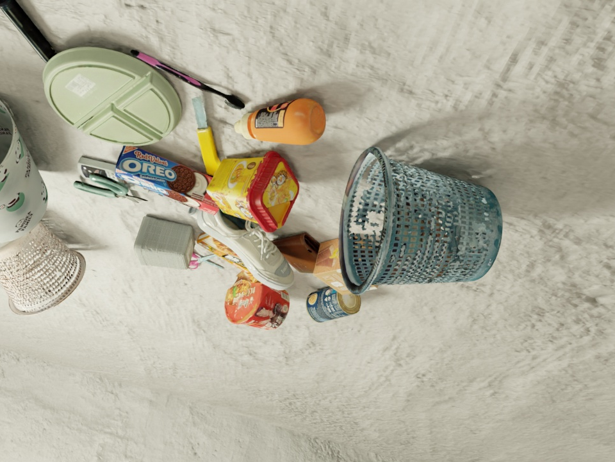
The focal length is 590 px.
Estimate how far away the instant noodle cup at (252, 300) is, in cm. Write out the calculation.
Edge pixels: (226, 292), (284, 319)
Actual span across the line of sight ≈ 15.4 cm
Span in pixels = √((284 - 226)² + (319 - 292)²) = 64 px
Distance from the camera = focal length × actual span / span in pixels = 590 × 15.4 / 64 = 142.0 cm
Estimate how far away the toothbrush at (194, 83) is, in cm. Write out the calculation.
Edge pixels: (132, 50), (244, 107)
Actual span across the line of sight ≈ 19.1 cm
Span in pixels = √((244 - 132)² + (107 - 50)²) = 126 px
Distance from the camera = focal length × actual span / span in pixels = 590 × 19.1 / 126 = 89.4 cm
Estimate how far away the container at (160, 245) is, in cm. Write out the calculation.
Edge pixels: (136, 237), (193, 251)
Actual span across the line of sight ≈ 13.2 cm
Span in pixels = √((193 - 136)² + (251 - 237)²) = 59 px
Distance from the camera = focal length × actual span / span in pixels = 590 × 13.2 / 59 = 132.0 cm
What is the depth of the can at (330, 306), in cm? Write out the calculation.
Edge pixels: (307, 309), (360, 296)
Actual span across the line of sight ≈ 12.6 cm
Span in pixels = √((360 - 307)² + (309 - 296)²) = 55 px
Distance from the camera = focal length × actual span / span in pixels = 590 × 12.6 / 55 = 135.2 cm
